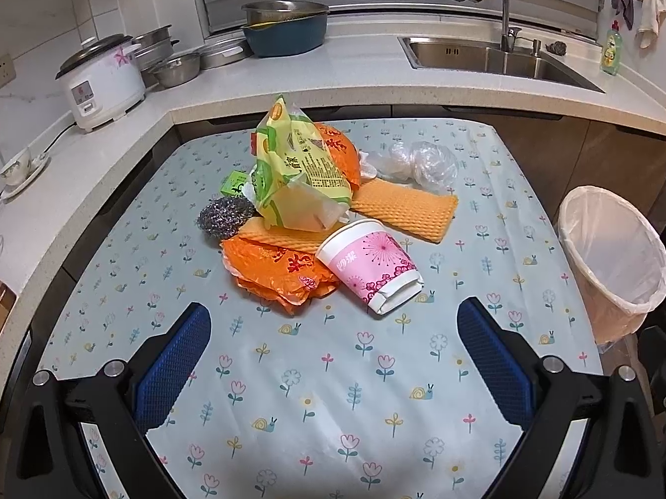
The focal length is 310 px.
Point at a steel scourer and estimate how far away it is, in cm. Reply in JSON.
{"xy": [226, 216], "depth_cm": 35.3}
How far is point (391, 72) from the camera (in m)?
0.60
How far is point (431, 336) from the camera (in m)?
0.26
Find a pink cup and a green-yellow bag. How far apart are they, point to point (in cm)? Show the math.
Pink cup: at (370, 266), depth ≈ 28.2 cm
Green-yellow bag: at (298, 179), depth ≈ 26.7 cm
Gap across the image ≈ 10.3 cm
Depth gap = 28.2 − 26.7 = 1.5 cm
Total distance = √(gap across the image² + depth gap²) = √(10.3² + 1.5²) = 10.4 cm
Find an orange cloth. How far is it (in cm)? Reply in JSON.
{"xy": [405, 208], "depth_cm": 35.3}
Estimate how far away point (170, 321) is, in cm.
29.6
